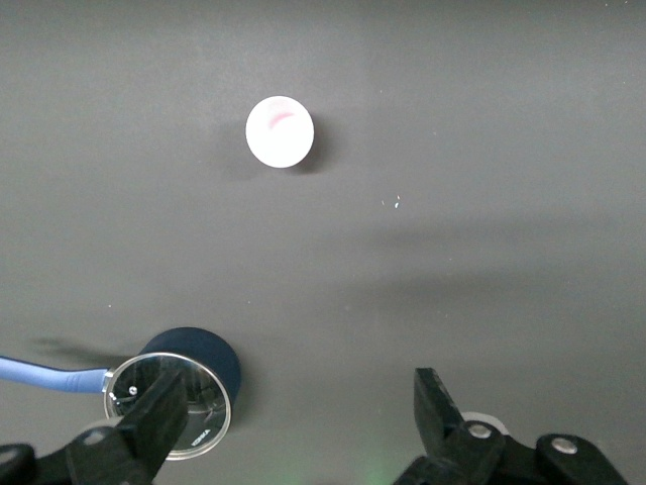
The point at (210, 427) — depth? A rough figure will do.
55cm
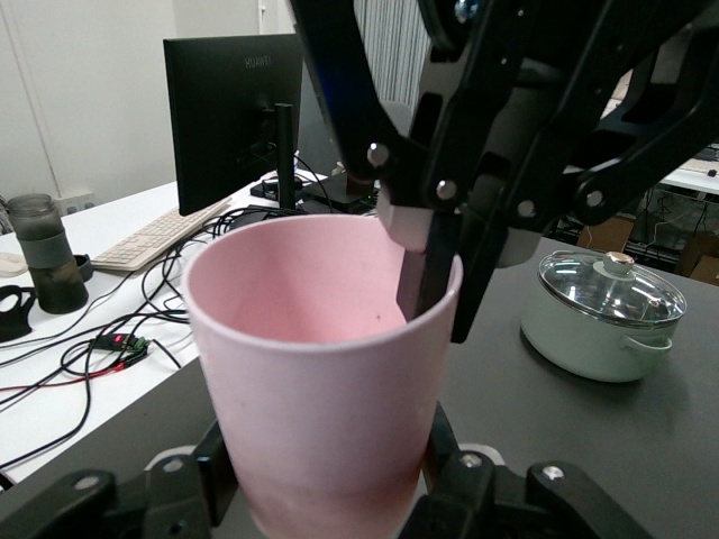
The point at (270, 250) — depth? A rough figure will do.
13cm
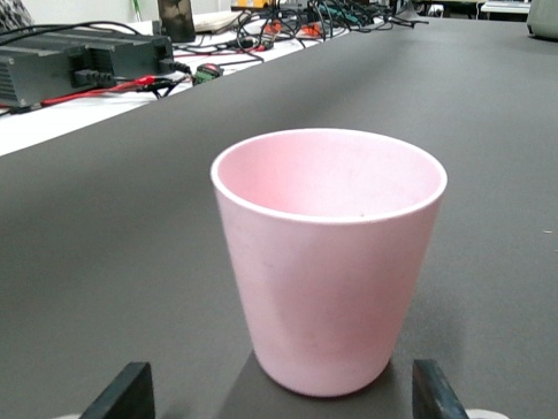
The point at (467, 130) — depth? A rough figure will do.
43cm
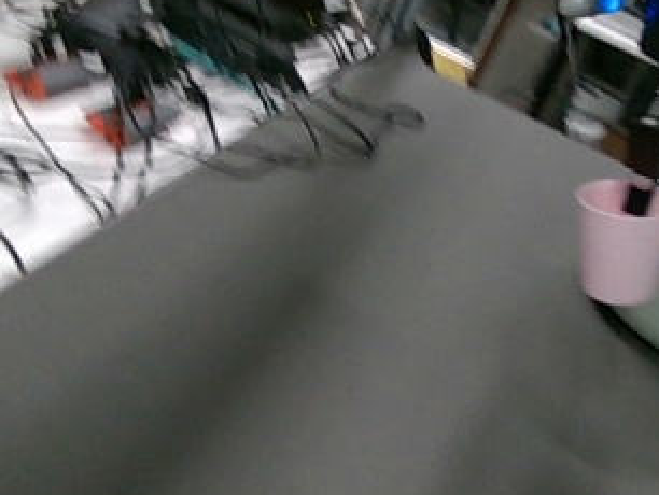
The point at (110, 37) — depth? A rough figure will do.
99cm
